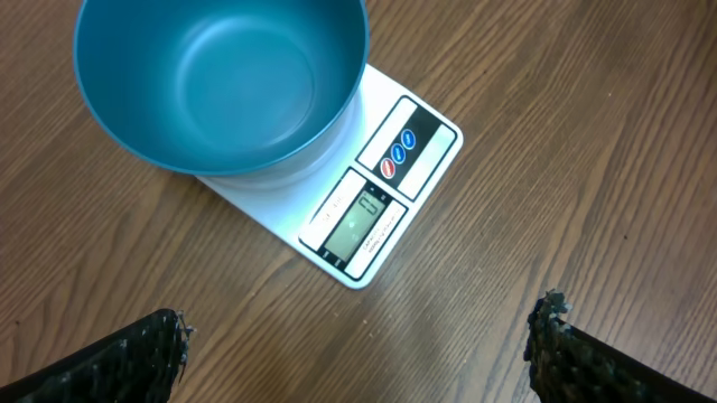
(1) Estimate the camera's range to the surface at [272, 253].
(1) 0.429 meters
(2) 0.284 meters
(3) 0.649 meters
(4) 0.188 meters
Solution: 2
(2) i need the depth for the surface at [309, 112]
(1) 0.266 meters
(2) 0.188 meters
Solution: 1
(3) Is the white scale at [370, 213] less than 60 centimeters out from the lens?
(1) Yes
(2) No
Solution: 1
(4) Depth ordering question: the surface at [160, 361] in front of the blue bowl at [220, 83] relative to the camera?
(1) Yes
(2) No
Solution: 1
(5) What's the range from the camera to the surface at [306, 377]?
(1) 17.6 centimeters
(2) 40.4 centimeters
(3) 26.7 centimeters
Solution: 3
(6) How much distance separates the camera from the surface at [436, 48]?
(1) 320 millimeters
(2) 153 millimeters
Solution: 1
